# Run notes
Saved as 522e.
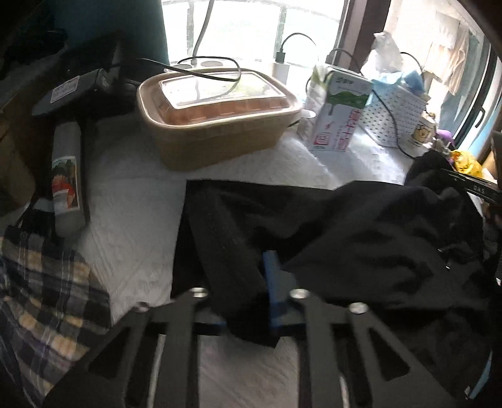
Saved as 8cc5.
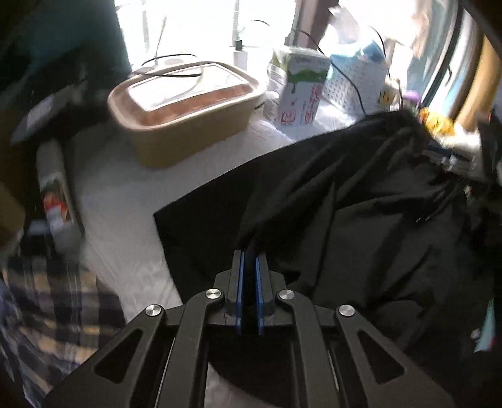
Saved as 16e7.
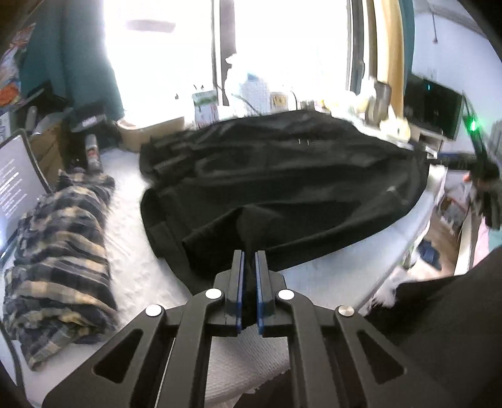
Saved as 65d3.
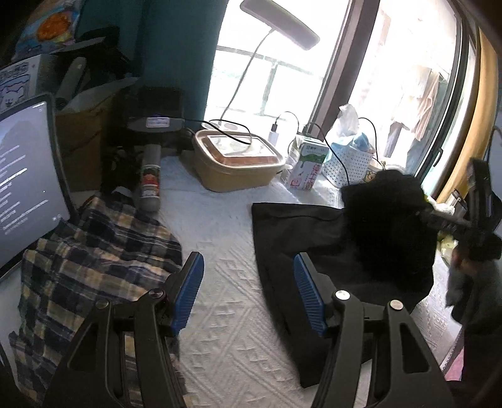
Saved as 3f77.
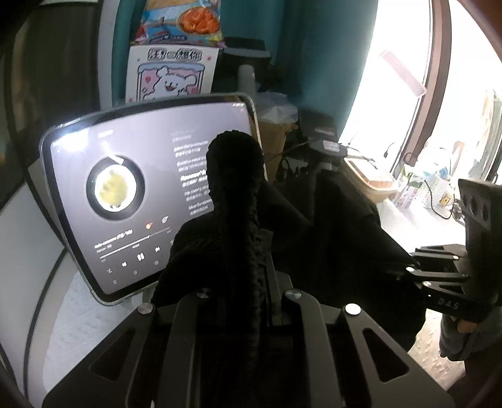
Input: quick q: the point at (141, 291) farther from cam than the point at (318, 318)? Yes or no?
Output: yes
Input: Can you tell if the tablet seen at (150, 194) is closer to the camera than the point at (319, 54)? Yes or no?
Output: yes
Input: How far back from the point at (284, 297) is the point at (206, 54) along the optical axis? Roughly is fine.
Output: 11 cm
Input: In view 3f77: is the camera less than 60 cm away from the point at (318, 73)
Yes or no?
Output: yes
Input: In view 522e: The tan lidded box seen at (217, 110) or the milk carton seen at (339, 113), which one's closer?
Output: the tan lidded box
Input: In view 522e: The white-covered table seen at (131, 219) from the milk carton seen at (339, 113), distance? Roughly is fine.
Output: 24 cm
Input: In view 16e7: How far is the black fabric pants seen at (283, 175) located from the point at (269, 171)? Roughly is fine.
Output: 2 cm
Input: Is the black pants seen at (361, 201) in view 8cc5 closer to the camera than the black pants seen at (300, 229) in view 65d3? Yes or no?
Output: yes
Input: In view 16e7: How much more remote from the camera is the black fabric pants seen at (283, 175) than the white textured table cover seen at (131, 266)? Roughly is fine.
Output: 8 cm
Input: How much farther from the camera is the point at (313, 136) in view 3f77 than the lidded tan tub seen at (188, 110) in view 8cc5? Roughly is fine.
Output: 15 cm
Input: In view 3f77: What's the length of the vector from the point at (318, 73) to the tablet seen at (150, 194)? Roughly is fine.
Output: 35 cm
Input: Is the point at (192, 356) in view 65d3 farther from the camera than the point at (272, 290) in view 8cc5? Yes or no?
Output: yes
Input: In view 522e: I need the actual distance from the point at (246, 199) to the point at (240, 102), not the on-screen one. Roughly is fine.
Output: 9 cm
